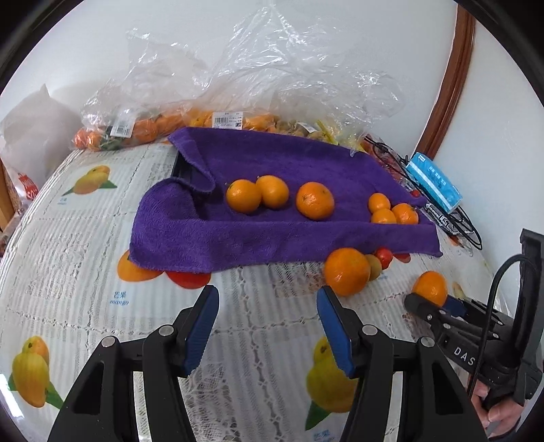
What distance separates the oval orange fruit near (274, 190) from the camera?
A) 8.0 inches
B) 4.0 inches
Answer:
A
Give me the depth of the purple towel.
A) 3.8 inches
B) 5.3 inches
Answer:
B
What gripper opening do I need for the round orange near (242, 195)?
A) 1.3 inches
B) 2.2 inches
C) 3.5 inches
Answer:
A
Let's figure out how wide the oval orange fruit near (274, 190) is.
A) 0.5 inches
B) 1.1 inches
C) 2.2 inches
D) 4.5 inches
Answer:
B
